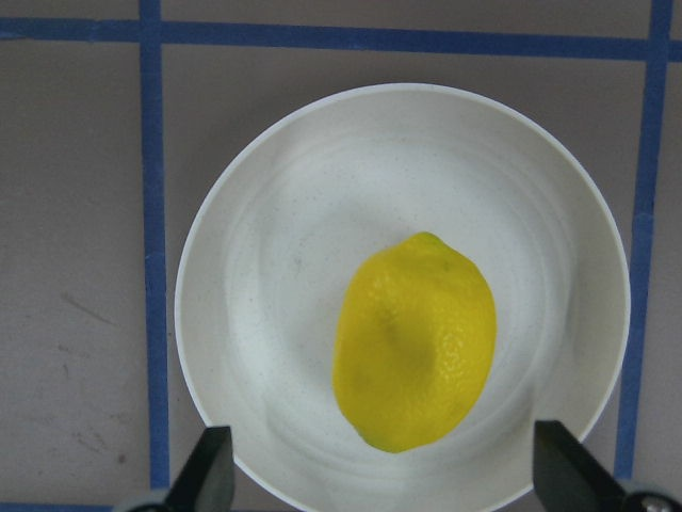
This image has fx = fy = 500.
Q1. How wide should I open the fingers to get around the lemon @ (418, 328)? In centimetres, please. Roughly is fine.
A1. Around 6 centimetres

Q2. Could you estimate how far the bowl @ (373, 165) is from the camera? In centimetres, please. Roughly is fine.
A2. Around 23 centimetres

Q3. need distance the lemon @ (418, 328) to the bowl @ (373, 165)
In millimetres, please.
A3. Around 86 millimetres

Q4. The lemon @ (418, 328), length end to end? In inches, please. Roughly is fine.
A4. Around 3 inches

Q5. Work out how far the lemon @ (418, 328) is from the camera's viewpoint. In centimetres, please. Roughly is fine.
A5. Around 18 centimetres

